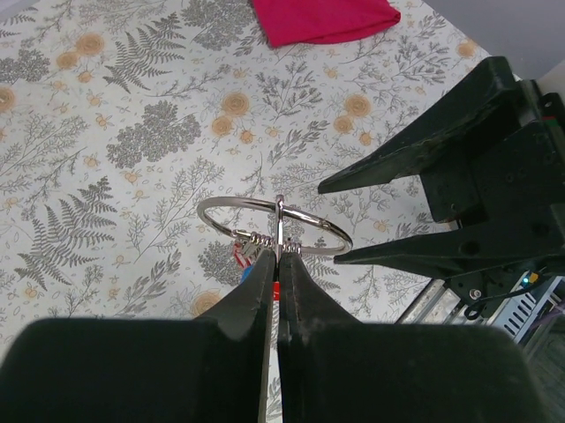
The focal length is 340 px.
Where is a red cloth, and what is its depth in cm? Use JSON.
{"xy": [289, 21], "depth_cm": 53.2}
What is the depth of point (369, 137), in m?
0.51
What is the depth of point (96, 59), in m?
0.50
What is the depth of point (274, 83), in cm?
51.5
